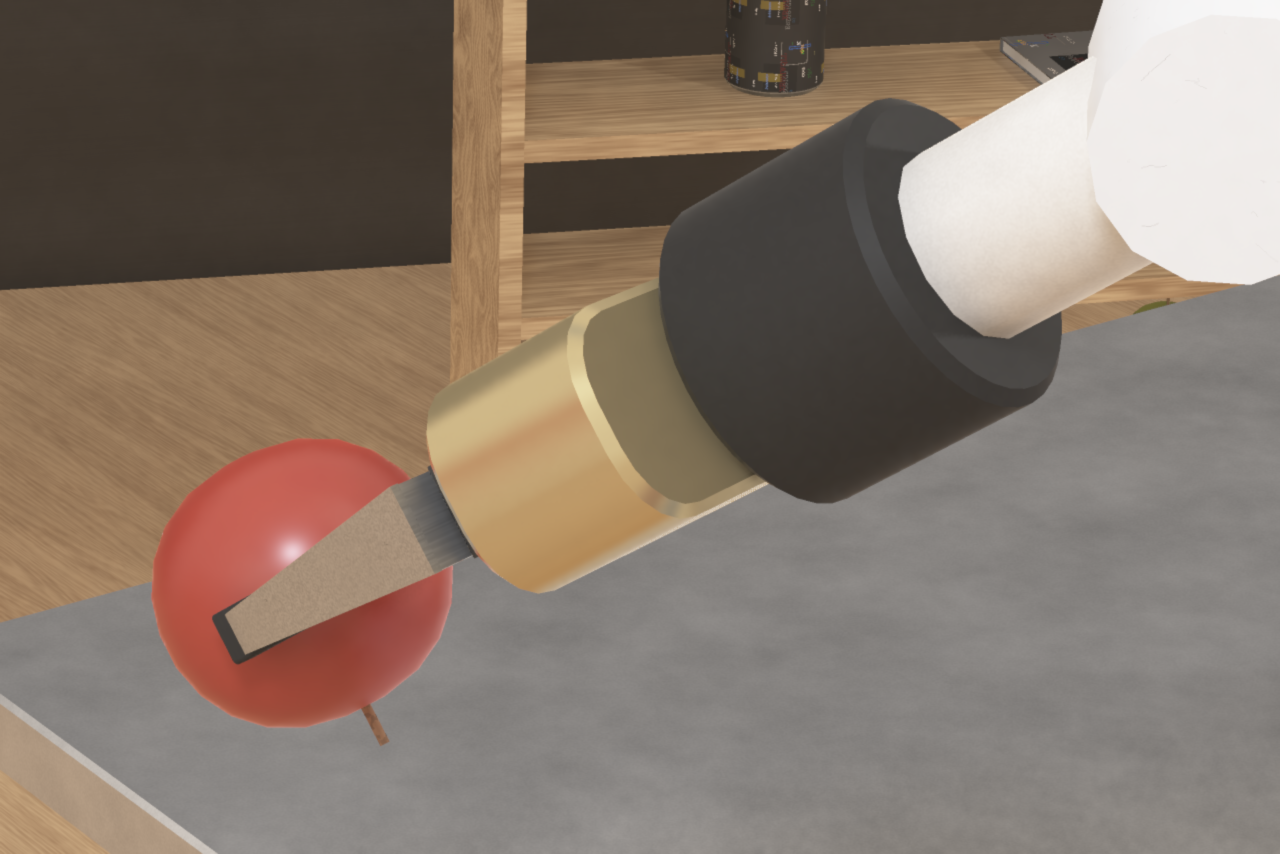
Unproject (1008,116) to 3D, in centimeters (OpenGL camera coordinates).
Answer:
(7.7, 6.5, -93.5)

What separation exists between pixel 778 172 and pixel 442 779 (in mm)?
560

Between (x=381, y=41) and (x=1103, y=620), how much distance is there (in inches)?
99.27

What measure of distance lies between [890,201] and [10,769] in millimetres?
671

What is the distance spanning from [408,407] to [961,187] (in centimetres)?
291.5

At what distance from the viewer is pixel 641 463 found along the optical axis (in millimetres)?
938

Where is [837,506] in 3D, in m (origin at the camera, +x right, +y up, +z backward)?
(0.075, -0.030, -1.699)

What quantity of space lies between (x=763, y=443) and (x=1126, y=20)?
0.401 ft

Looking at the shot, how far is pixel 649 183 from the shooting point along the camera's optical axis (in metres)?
4.181

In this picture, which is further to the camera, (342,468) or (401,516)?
(342,468)

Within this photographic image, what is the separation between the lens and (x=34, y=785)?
1522 millimetres

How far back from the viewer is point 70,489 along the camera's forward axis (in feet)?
12.000

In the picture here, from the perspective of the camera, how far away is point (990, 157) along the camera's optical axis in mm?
931

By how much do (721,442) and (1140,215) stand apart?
115mm

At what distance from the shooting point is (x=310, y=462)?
1.049 m

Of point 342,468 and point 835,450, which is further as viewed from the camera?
point 342,468

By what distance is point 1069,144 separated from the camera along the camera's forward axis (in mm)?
918

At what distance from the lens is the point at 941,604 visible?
63.76 inches

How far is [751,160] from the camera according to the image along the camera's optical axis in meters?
4.196

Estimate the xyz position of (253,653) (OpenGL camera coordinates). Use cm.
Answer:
(-8.9, -5.2, -102.5)
